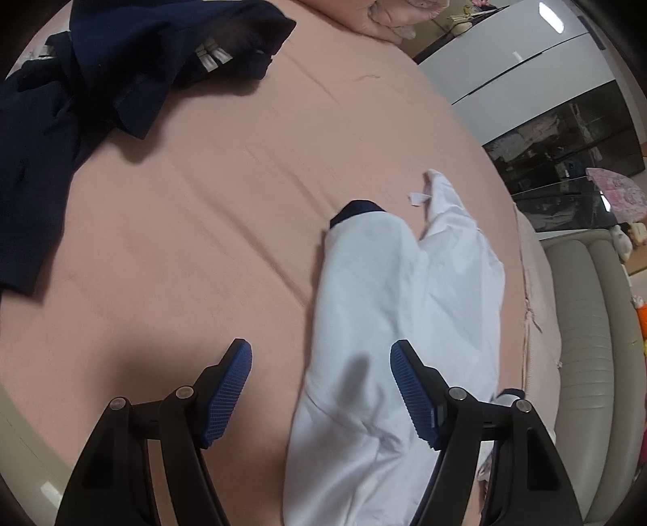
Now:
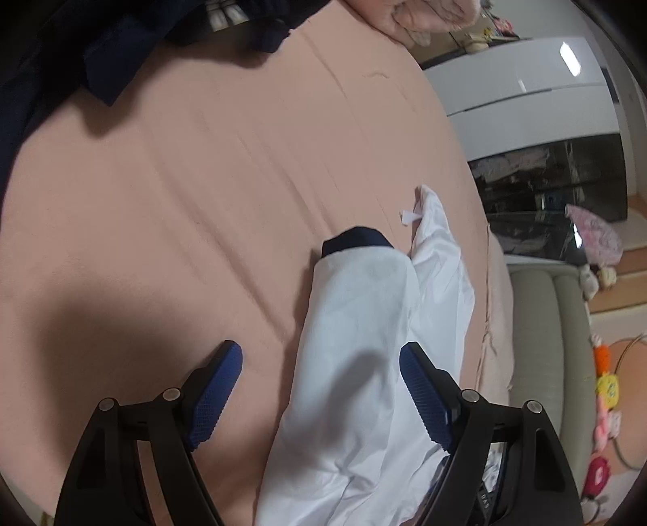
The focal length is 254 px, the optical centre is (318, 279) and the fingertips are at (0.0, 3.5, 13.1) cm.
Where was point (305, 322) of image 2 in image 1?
[319, 285]
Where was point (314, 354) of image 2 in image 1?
[328, 310]
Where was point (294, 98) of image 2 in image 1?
[288, 112]
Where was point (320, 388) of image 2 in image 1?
[337, 341]
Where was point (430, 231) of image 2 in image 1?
[443, 208]
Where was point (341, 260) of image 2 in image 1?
[342, 228]
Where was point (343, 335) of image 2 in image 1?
[351, 290]
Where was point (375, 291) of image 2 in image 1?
[374, 249]
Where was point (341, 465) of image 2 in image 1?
[368, 423]
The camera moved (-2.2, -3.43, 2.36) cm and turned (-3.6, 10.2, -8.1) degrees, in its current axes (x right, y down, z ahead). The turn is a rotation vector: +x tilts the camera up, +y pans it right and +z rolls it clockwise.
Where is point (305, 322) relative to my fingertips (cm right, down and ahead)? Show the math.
In image 1: (319, 285)
Lens distortion: small
Without the rotation = (319, 285) rotated by (3.6, -10.2, 8.1) degrees = (274, 266)
Parallax in y = 266 - 322 = -56 px
Pixels from centre = 266 - 279 = -13 px
Depth = (focal length * move down - pixels from centre * move ahead) / parallax = (254 * (-3.43) - (-13) * 2.36) / (-56) = (-871.22 - (-30.68)) / (-56) = -840.54 / (-56) = 15.0 cm
Right of the camera = (x - centre x) * depth / focal length = (305 - 318) * 15.0 / 254 = -0.8 cm
Down from the camera = (y - centre y) * depth / focal length = (322 - 279) * 15.0 / 254 = 2.5 cm
From the fingertips = (right, down, depth) - fingertips = (-0.8, 2.5, 15.0) - (0.0, 3.5, 13.1) = (-0.8, -1.0, 1.9) cm
Between the fingers? no
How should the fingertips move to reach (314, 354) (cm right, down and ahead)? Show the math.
In image 1: (328, 310)
Lens distortion: small
Without the rotation = (328, 310) rotated by (3.6, -10.2, 8.1) degrees = (279, 292)
Parallax in y = 292 - 354 = -62 px
Pixels from centre = 292 - 279 = 13 px
Depth = (focal length * move down - pixels from centre * move ahead) / parallax = (254 * (-3.43) - 13 * 2.36) / (-62) = (-871.22 - 30.68) / (-62) = -901.9 / (-62) = 14.5 cm
Right of the camera = (x - centre x) * depth / focal length = (314 - 318) * 14.5 / 254 = -0.2 cm
Down from the camera = (y - centre y) * depth / focal length = (354 - 279) * 14.5 / 254 = 4.3 cm
From the fingertips = (right, down, depth) - fingertips = (-0.2, 4.3, 14.5) - (0.0, 3.5, 13.1) = (-0.2, 0.8, 1.4) cm
Between the fingers? maybe
